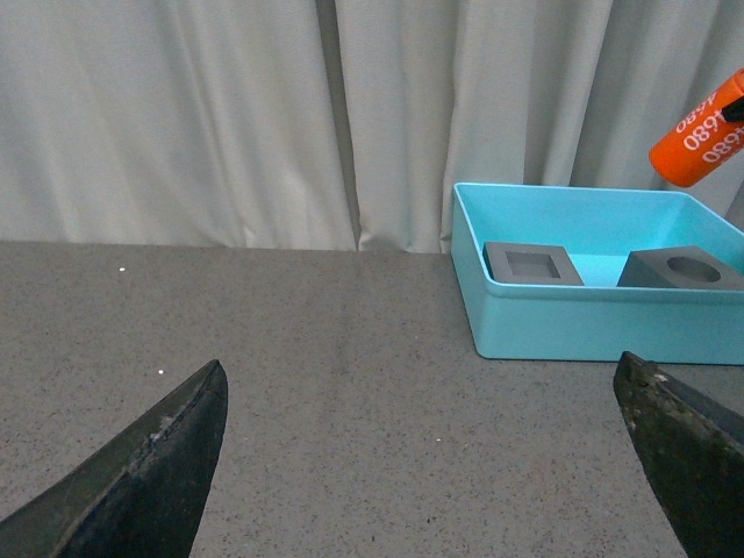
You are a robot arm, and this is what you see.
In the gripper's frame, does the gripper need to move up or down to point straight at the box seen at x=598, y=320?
Down
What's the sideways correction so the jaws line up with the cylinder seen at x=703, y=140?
Right: 0.253 meters
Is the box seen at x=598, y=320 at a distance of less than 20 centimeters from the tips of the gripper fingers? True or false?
False
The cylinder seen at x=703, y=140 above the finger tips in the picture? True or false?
True
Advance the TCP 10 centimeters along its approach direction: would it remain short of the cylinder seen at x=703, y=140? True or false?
True
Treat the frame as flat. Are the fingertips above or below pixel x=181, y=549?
Above
